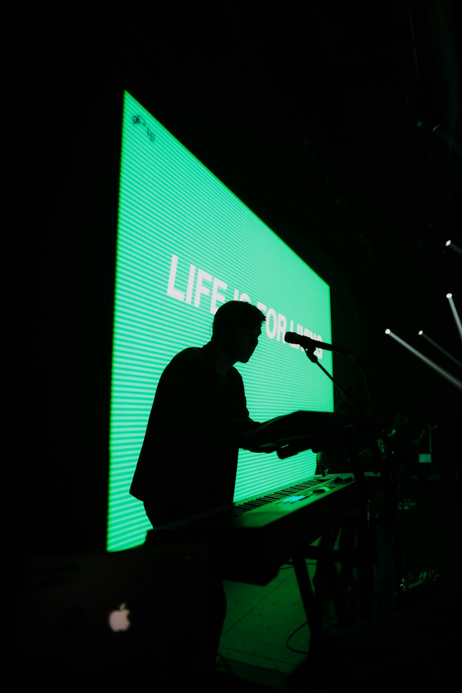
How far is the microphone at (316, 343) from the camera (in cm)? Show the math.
Edges: (285, 333), (349, 353)
Real size parallel to the image plane ≈ 25.4 cm
Size in the image = √((349 − 285)² + (353 − 333)²) = 67 px
Focal length ≈ 400 px
Depth = focal length × real size / size in the image = 400 × 25.4 / 67 = 151.6 cm
